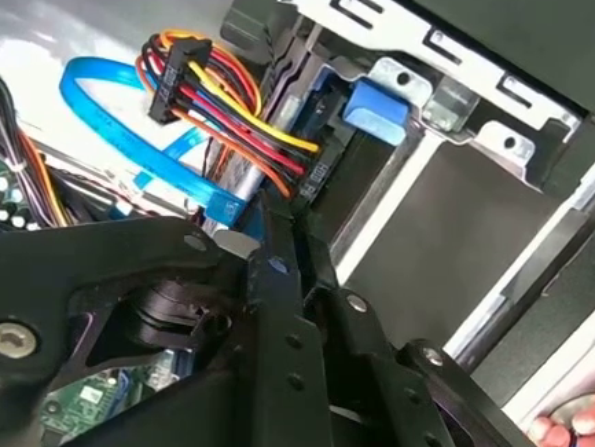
What is the depth value of point <384, 186> (cm)?
16.5 centimeters.
Which is further off, point <324, 354> or point <524, 263>?
Point <524, 263>.
Say how far point <329, 198> is from point <524, 263>. Measure in cm.
5.9 centimeters.
